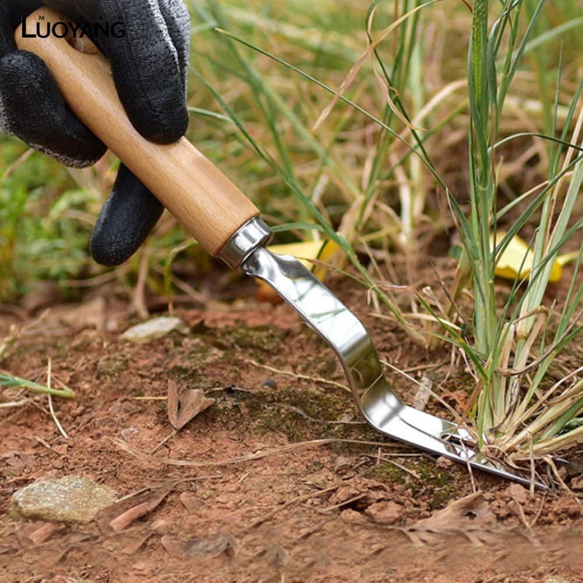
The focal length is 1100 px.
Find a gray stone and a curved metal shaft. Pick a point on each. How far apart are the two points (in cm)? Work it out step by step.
Gray stone: at (62, 500), depth ~ 46.1 cm
Curved metal shaft: at (361, 359), depth ~ 48.5 cm
Offset across the image ~ 13.9 cm
Depth offset = 48.5 - 46.1 = 2.4 cm
Distance = sqrt(offset across the image**2 + depth offset**2) = sqrt(13.9**2 + 2.4**2) = 14.1 cm
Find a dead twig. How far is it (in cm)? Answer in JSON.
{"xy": [249, 456], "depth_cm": 47.9}
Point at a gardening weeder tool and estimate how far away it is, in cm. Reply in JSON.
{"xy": [240, 240], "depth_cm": 48.9}
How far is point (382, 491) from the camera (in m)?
0.459
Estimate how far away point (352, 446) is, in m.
0.487
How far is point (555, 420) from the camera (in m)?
0.471
